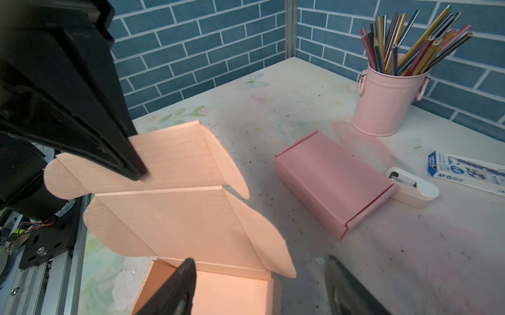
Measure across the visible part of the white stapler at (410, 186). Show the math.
Physical size ≈ 4.3 cm
Opposite edges: (403, 202), (416, 176)
Size in pixels = √((416 − 403)² + (202 − 176)²) = 29 px
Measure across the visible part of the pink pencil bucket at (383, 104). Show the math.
Physical size ≈ 11.4 cm
Opposite edges: (382, 136), (395, 76)
Size in pixels = √((395 − 382)² + (136 − 76)²) = 61 px
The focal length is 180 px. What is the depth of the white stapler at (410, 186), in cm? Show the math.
Distance = focal length × physical size / size in pixels = 180 × 4.3 / 29 = 26.7 cm
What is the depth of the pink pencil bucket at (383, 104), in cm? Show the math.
Distance = focal length × physical size / size in pixels = 180 × 11.4 / 61 = 33.6 cm
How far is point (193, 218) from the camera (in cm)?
13.5
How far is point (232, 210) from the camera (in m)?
0.116
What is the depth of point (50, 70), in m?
0.080
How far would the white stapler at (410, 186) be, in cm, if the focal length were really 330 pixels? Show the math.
Distance = focal length × physical size / size in pixels = 330 × 4.3 / 29 = 48.9 cm
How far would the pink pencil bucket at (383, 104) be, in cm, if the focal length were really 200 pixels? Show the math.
Distance = focal length × physical size / size in pixels = 200 × 11.4 / 61 = 37.4 cm
